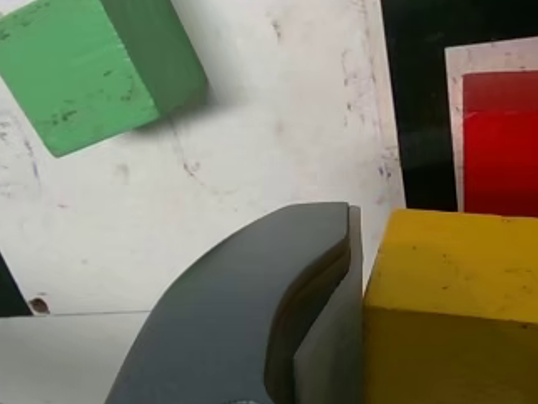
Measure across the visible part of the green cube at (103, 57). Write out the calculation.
Real size ≈ 5.5 cm
Edge pixels: (15, 100), (179, 21)
Apparent size = √((179 - 15)² + (100 - 21)²) = 182 px
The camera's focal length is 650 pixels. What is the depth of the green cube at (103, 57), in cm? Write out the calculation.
Depth = focal length · real size / apparent size = 650 · 5.5 / 182 = 19.6 cm
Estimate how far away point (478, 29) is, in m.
0.199
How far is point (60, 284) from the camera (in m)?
0.277
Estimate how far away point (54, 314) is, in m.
0.287
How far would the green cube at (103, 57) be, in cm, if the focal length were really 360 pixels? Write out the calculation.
Depth = focal length · real size / apparent size = 360 · 5.5 / 182 = 10.9 cm
